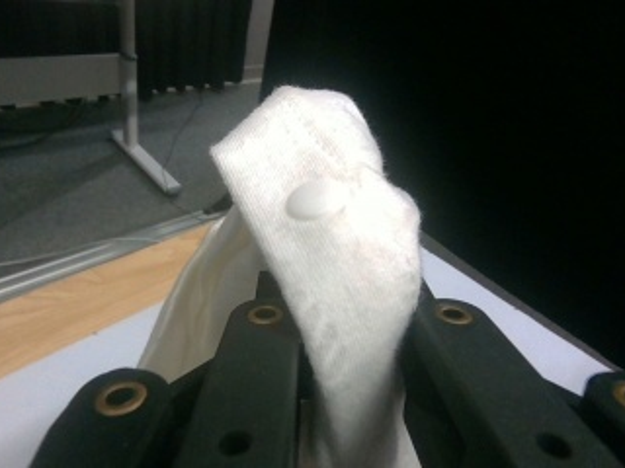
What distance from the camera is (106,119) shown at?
1.92 m

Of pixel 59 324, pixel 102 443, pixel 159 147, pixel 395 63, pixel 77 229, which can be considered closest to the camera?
pixel 102 443

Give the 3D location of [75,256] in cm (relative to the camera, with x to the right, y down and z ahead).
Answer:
(-70.6, 6.7, 122.1)

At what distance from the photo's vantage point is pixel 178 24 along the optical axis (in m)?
2.08

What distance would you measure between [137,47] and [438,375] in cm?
230.4

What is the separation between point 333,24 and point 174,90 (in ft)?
4.80

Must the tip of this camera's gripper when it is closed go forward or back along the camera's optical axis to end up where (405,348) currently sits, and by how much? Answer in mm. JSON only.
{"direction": "back", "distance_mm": 34}

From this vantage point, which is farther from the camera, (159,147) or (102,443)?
(159,147)

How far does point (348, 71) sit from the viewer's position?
1.12m

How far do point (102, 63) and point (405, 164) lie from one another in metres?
1.18

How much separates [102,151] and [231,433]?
1900 mm

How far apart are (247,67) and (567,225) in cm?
228.6

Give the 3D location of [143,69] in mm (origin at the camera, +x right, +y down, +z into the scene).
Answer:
(-847, -827, 2073)

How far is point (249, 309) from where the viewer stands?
78 mm

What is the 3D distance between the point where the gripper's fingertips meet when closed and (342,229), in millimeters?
34

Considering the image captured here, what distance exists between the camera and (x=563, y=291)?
0.85 meters

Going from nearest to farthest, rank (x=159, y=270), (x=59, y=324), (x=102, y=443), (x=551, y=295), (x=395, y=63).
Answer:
(x=102, y=443) → (x=59, y=324) → (x=159, y=270) → (x=551, y=295) → (x=395, y=63)

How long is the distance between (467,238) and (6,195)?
1.44m

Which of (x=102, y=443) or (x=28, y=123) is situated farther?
(x=28, y=123)

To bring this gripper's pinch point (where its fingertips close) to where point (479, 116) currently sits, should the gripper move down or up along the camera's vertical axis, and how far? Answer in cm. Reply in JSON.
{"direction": "up", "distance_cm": 25.1}

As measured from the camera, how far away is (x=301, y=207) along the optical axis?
8.1cm

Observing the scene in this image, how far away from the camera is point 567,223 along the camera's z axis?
811 mm

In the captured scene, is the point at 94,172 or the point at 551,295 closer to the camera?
the point at 551,295

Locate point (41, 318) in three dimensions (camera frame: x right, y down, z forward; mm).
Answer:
(-254, 80, 383)

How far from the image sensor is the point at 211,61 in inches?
92.73

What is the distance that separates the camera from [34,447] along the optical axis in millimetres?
285

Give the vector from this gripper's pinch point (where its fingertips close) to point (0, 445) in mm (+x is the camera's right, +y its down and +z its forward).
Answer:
(-220, 140, 167)
